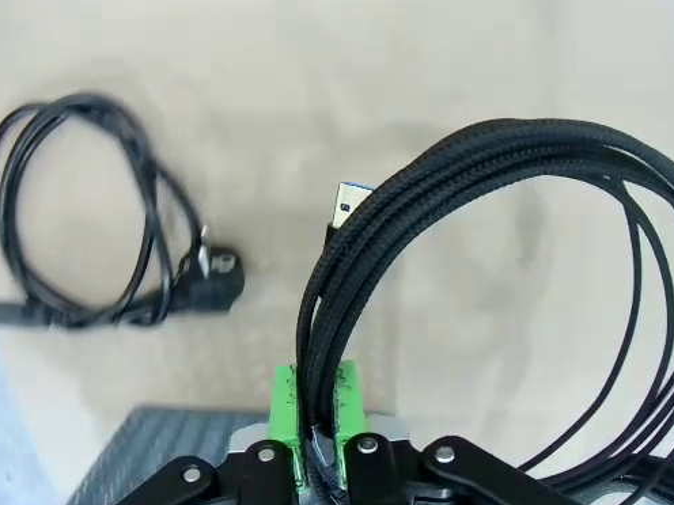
For my depth test, please say which of point <416, 432> and point <604, 121> is the farther object.
point <416, 432>
I'd like to know how much farther point <564, 350> is than point <466, 31> from where the camera is.
74 mm
Let me know the depth of point <599, 204>.
287 mm
Distance of point <564, 350> relative to point <599, 204>?
110 mm
Give me the range from the camera to point <233, 270>.
270 mm
What is the distance between the camera and point <208, 60>?
253 mm
Straight-line distance, point <208, 60> to point <233, 270>?
120 mm
